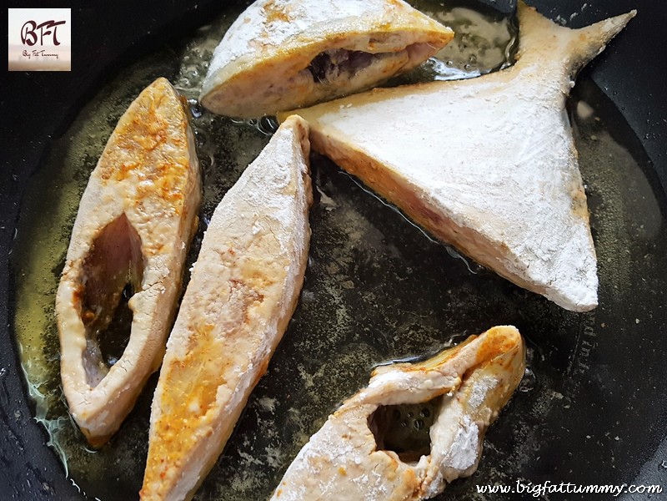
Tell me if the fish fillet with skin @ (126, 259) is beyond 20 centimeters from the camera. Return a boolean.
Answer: True
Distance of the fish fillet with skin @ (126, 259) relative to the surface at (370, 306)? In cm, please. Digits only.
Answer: 9.1
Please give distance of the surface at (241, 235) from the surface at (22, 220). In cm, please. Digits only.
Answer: 9.5
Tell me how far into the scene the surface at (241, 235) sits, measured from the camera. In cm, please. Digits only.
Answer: 31.9
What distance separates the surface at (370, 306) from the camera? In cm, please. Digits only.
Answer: 34.2
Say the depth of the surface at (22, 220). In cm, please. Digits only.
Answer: 35.5
